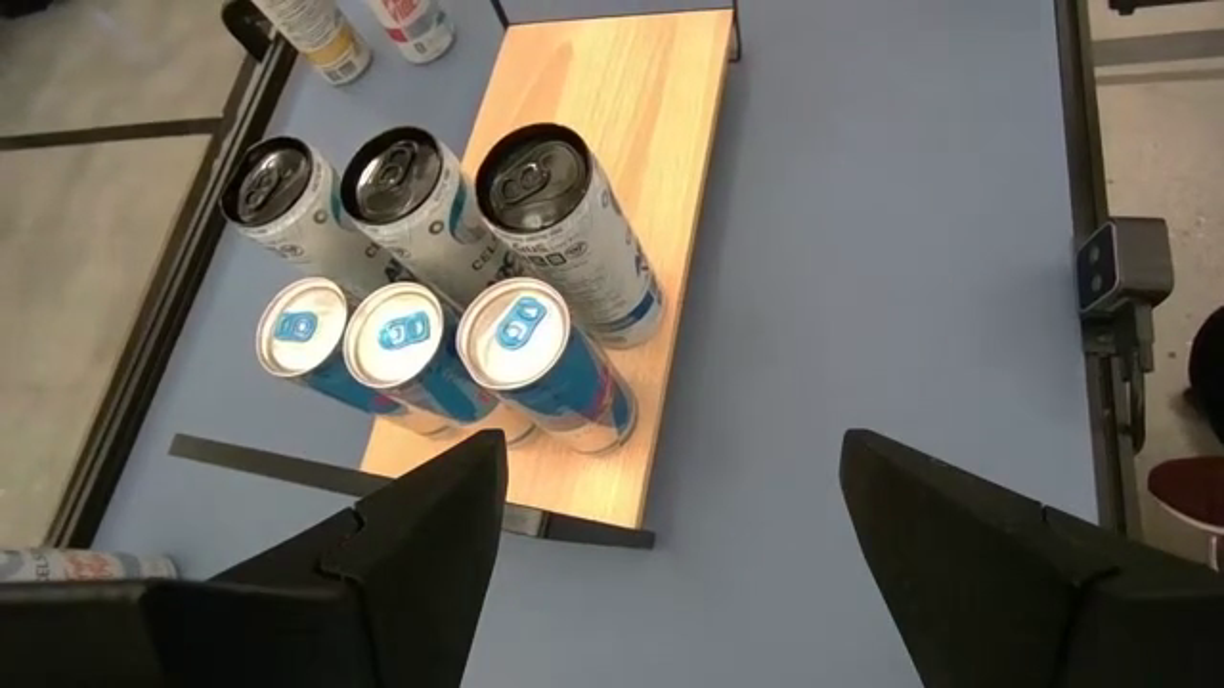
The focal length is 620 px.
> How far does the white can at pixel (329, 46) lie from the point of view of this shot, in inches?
About 22.7 in.
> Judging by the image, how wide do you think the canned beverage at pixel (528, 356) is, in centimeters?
It measures about 4.2 cm.
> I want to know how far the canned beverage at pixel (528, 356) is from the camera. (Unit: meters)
That's 0.252 m.
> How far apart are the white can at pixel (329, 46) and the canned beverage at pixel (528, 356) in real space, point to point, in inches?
Roughly 19.5 in.
